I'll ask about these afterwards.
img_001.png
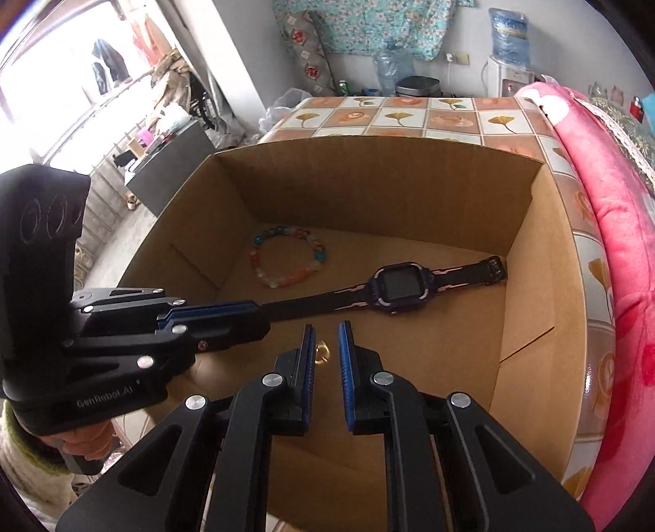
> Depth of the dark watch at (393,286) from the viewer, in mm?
Roughly 201 millimetres from the viewpoint.
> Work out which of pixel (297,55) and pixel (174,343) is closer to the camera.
Pixel (174,343) is closer.
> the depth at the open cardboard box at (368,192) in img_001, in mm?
It's about 207 millimetres away.
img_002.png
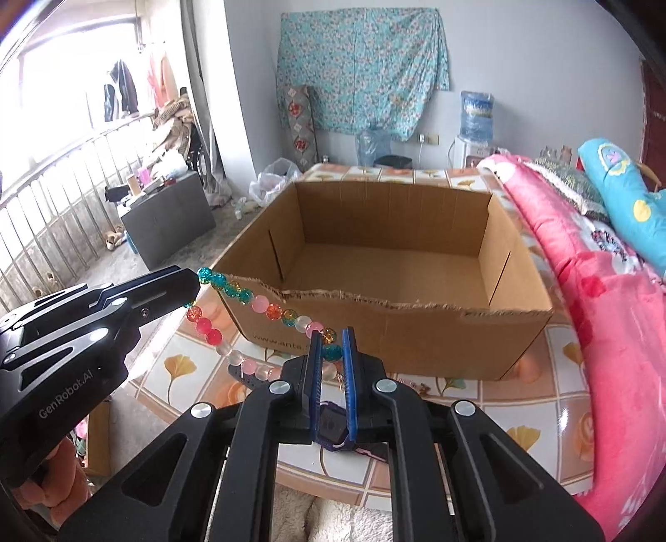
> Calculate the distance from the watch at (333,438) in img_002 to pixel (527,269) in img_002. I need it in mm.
It comes to 236 millimetres.
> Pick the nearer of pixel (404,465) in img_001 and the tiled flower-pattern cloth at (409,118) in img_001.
That's pixel (404,465) in img_001.
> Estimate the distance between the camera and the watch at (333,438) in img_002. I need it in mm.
The depth is 190 millimetres.
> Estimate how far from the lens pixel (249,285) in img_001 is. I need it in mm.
Estimated at 262 millimetres.
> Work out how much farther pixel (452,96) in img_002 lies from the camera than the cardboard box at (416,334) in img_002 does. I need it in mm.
Around 1228 millimetres, I think.
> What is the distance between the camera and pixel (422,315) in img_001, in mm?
Pixel (422,315) in img_001 sits about 195 millimetres away.
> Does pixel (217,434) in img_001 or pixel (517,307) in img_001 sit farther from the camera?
I'd go with pixel (517,307) in img_001.
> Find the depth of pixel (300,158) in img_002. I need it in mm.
Pixel (300,158) in img_002 sits about 1878 millimetres away.
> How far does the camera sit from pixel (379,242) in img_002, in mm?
That's 401 millimetres.
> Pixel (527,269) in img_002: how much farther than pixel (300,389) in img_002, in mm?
My estimate is 112 millimetres.
